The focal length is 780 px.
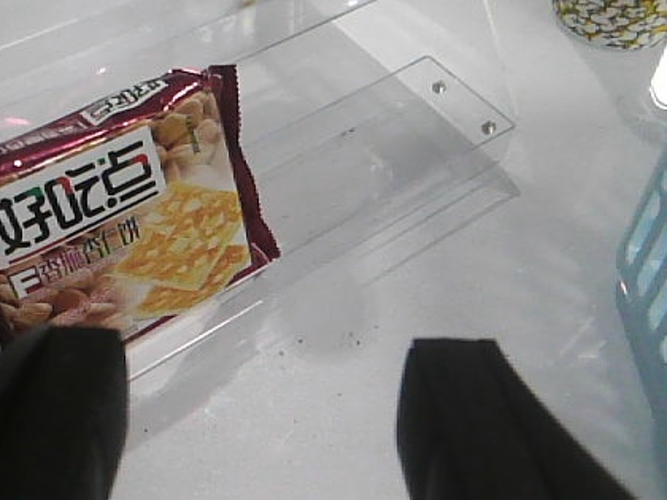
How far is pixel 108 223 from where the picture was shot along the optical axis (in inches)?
13.13

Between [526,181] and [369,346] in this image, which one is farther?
[526,181]

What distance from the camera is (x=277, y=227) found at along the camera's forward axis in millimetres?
454

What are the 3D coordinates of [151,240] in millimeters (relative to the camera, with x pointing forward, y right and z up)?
(354, -84, 4)

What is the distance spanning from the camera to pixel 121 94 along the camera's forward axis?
33.6cm

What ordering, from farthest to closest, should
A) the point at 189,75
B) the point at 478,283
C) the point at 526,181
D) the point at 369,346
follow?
the point at 526,181 > the point at 478,283 > the point at 369,346 > the point at 189,75

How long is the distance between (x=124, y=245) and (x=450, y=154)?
0.24 metres

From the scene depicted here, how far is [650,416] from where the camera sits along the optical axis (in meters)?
0.41

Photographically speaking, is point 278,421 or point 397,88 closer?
point 278,421

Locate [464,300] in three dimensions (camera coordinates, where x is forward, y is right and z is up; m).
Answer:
(0.437, 0.071, -0.028)

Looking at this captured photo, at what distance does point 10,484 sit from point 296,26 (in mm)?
353

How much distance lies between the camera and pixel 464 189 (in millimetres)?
485

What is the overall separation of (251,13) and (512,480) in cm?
33.4

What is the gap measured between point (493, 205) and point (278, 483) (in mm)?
214

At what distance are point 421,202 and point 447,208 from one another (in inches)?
0.61

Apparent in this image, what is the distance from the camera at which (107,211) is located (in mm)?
330

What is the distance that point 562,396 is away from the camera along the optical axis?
409 mm

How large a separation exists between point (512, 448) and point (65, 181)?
26.0cm

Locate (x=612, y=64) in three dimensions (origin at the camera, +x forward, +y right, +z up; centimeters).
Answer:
(56.3, 19.5, 13.1)

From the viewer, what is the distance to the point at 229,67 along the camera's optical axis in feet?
1.14

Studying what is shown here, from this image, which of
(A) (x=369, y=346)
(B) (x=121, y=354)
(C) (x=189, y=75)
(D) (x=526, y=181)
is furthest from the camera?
(D) (x=526, y=181)

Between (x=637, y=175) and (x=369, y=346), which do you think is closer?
(x=369, y=346)

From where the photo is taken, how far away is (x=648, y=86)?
0.55 meters
